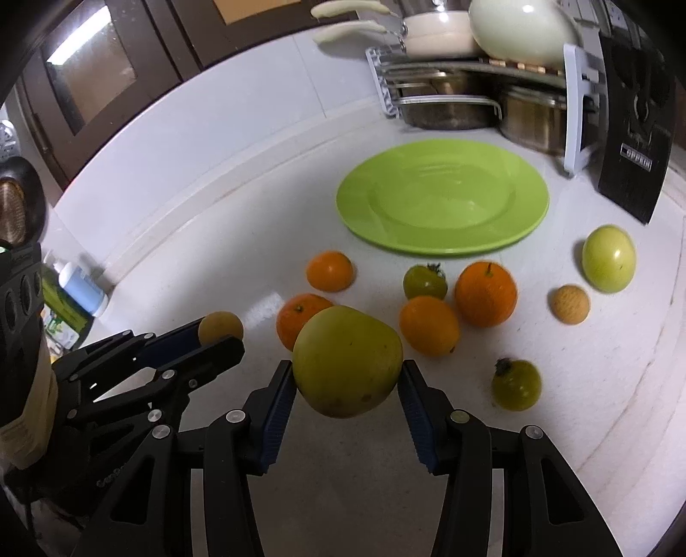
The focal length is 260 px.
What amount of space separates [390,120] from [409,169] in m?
0.27

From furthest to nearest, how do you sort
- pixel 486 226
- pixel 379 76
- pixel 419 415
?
pixel 379 76 → pixel 486 226 → pixel 419 415

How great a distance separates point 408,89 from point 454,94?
0.07 m

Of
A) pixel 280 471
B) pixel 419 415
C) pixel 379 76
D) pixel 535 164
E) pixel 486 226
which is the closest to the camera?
pixel 419 415

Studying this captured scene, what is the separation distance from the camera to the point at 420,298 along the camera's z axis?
14.5cm

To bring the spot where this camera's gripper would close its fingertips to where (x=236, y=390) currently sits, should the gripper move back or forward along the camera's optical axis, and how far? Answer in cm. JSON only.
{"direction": "forward", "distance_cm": 4.6}

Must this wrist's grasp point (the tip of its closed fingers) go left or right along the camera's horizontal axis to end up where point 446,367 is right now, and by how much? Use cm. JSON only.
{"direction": "right", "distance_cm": 5.7}

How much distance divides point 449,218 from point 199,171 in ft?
1.46

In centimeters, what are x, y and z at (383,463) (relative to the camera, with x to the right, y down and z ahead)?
(1.9, 9.1, 12.0)

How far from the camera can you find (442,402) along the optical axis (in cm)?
8.2

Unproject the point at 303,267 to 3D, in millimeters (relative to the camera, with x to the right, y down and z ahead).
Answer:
(-40, -25, 237)

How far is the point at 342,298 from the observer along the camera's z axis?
0.656 ft

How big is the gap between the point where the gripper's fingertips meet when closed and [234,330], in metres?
0.07

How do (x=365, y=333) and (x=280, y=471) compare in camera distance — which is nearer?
(x=365, y=333)

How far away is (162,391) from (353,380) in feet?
0.27

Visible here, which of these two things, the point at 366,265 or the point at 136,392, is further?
the point at 366,265

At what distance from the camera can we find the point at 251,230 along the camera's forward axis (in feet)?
1.03

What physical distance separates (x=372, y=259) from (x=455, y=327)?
0.335 ft

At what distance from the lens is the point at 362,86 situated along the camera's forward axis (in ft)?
1.36

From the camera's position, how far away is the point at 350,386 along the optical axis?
3.59 inches

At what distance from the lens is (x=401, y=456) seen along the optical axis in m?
0.12

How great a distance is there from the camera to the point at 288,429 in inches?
5.81

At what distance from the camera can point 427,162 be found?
0.28 m

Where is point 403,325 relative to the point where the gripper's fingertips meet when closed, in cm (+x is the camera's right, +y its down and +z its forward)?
(3.0, -1.9, 1.7)

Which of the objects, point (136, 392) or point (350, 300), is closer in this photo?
point (136, 392)

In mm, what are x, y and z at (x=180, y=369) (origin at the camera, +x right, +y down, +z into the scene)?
(-83, 37, 108)

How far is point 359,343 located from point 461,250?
0.388 feet
